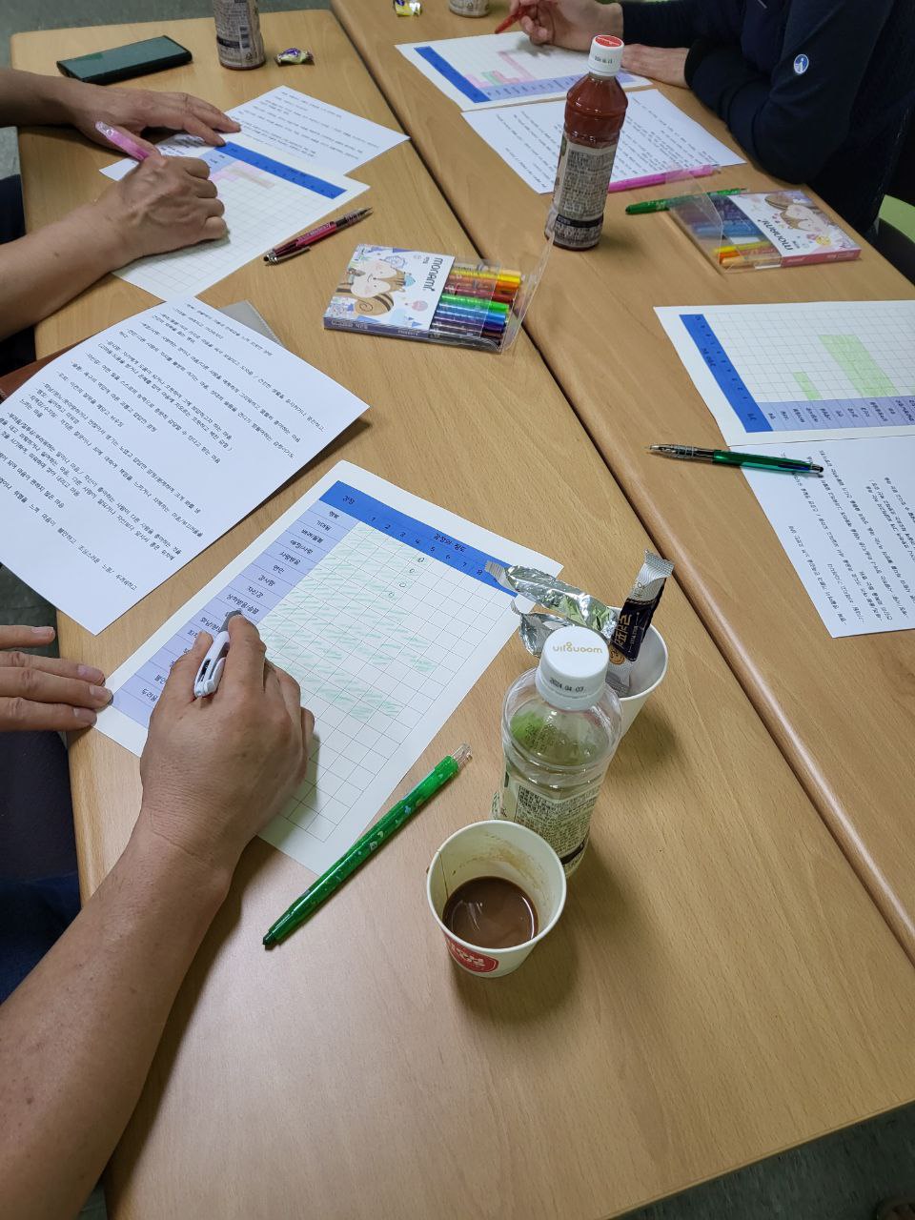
Can I get the width of the green ballpoint pen near (366, 845)? Answer in mm. Digits only.
Answer: 10
how long is the thing, the colored marker set package near (432, 297)
Answer in mm. Digits only.
Answer: 156
Give me a length estimate for the green ballpoint pen near (366, 845). Answer in mm. Digits only.
Answer: 145
How wide should I open the fingers to get around the clear plastic water bottle near (559, 742)? Answer in mm. Digits only.
Answer: 52
Determine whether the white paper document near (351, 641) is wider than 150 mm.
Answer: Yep
